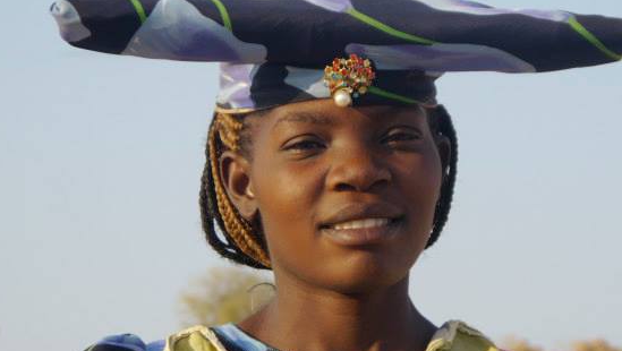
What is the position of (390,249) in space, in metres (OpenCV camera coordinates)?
(0.19, 0.17, 3.19)

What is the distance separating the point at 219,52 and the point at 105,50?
0.25 metres

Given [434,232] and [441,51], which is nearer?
[441,51]

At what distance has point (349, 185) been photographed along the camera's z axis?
316 cm

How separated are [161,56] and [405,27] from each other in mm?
562

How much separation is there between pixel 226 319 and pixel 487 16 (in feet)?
43.6

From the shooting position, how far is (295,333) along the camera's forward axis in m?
3.37

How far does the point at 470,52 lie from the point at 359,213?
455 millimetres

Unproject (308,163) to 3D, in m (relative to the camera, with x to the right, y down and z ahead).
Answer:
(-0.01, -0.03, 3.21)

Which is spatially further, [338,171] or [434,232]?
[434,232]

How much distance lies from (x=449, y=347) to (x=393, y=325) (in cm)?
15

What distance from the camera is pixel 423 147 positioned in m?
3.29

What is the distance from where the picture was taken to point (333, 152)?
3.21 metres

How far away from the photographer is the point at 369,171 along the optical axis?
124 inches

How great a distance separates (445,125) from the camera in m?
3.59

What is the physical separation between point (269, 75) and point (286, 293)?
0.55 metres

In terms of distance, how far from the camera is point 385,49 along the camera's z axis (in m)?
3.17

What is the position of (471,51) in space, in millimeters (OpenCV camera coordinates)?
(373, -288, 3160)

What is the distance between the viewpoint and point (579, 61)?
3.27 m

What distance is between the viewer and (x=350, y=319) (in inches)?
132
